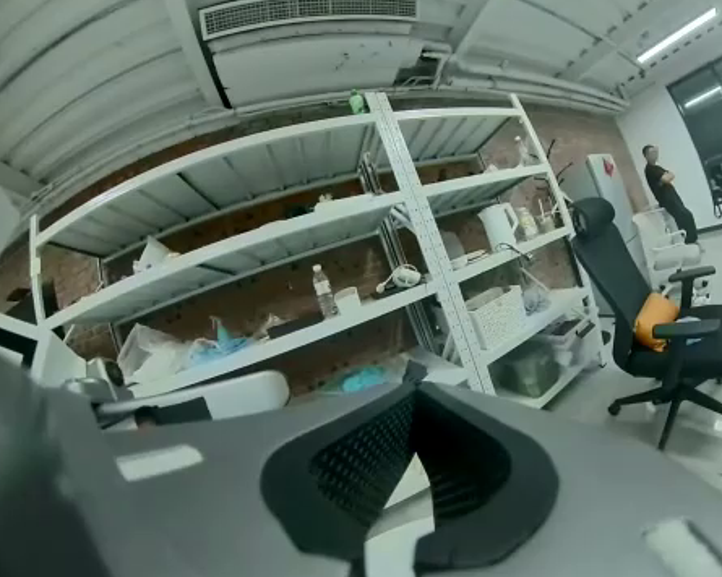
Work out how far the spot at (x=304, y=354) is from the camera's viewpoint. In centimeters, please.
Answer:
About 149 centimeters.
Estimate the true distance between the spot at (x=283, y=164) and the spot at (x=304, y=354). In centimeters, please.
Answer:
It comes to 106 centimeters.
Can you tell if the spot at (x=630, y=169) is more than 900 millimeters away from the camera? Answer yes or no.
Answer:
Yes.
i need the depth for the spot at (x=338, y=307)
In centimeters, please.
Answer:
About 94 centimeters from the camera.
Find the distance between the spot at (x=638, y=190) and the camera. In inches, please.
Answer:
That's 80 inches.
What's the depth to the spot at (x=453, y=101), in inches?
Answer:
I'd estimate 66 inches.
